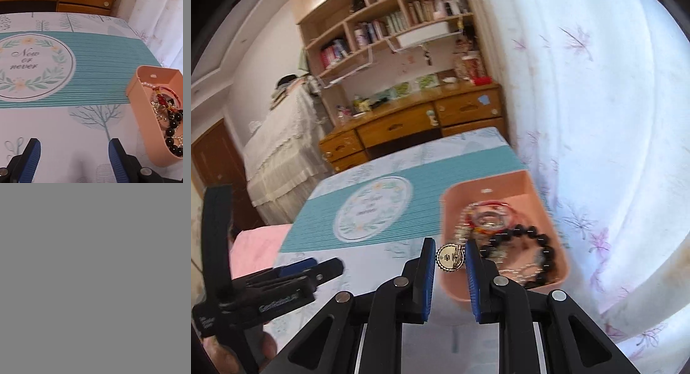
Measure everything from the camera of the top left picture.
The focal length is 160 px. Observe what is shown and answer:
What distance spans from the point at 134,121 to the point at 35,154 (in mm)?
192

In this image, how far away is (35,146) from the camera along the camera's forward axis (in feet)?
0.322

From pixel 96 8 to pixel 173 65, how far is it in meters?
0.666

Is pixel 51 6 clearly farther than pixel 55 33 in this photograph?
Yes

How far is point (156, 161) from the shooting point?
0.205 m

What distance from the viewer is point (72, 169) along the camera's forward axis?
182 millimetres

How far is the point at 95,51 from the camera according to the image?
35.5cm

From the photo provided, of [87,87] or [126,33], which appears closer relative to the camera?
[87,87]

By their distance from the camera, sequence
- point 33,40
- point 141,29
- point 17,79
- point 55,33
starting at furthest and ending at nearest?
point 141,29 > point 55,33 > point 33,40 > point 17,79

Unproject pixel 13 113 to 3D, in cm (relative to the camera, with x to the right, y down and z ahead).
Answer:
(-11.5, 3.2, 21.0)

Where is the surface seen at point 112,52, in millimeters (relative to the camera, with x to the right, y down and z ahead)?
(52, -93, 369)

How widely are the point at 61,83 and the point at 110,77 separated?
10.0 centimetres

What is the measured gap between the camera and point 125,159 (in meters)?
0.088

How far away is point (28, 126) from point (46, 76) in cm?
10.2

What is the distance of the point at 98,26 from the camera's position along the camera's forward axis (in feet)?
1.477

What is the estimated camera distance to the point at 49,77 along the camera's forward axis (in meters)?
0.273

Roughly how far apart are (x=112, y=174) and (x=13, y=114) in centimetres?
16.7

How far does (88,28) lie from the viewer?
1.403 ft

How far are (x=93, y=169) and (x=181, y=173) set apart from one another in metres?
0.158

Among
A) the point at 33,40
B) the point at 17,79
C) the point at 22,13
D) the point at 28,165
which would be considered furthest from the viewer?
the point at 22,13

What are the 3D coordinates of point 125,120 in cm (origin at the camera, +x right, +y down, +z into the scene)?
(5.7, 4.6, 25.3)

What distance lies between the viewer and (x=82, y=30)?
16.11 inches

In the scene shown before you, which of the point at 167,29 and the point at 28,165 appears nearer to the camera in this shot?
the point at 28,165
